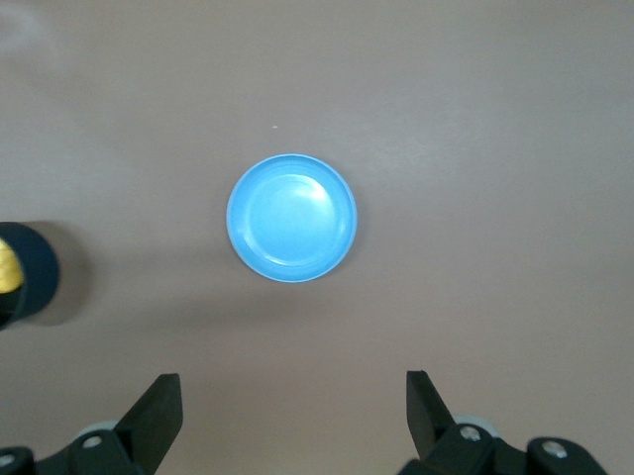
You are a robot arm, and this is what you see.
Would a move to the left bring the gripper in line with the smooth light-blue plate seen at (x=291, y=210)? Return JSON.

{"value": true}

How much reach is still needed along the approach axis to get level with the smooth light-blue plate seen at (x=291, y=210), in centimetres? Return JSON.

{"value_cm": 44.5}

